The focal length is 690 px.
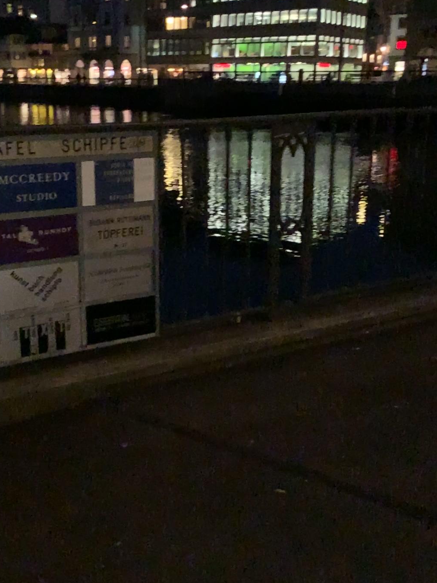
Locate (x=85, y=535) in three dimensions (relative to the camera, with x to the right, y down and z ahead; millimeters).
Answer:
(-398, 722, 2085)

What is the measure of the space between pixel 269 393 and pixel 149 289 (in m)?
0.67

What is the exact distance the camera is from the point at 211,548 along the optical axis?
203cm

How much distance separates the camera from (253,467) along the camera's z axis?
95.0 inches

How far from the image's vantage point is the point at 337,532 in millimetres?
2099

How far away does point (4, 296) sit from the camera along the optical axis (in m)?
2.66

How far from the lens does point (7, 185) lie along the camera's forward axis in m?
2.54

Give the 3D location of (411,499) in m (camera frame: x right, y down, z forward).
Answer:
(0.60, 0.65, 2.25)

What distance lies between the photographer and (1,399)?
2710mm

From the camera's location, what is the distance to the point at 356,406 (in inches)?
112

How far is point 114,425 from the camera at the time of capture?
2.68 m

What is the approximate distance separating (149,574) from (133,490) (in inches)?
15.2

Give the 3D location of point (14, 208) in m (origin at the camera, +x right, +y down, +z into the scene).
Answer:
(-0.79, -0.32, 2.58)

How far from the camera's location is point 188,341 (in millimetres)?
3224

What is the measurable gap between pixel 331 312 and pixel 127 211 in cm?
132
